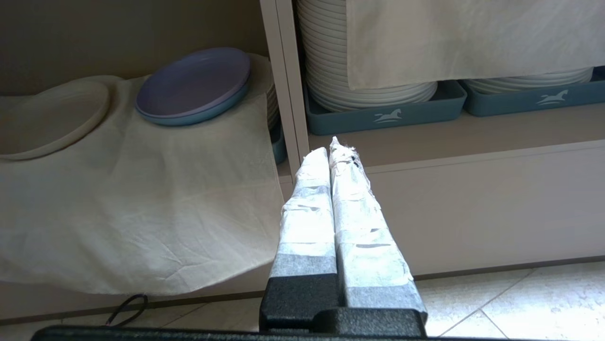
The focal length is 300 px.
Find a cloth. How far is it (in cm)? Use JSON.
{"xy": [139, 213], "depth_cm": 46.1}
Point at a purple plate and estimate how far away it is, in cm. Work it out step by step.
Pixel: (192, 84)
Edges: (139, 111), (248, 57)
Apparent span = sqrt((248 - 139)^2 + (111 - 57)^2) = 122 px
True span: about 18.9 cm
Depth = focal length * true span / apparent span = 300 * 18.9 / 122 = 46.5 cm
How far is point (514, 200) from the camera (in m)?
0.509
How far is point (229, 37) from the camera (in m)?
0.620
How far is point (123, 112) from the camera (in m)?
0.491
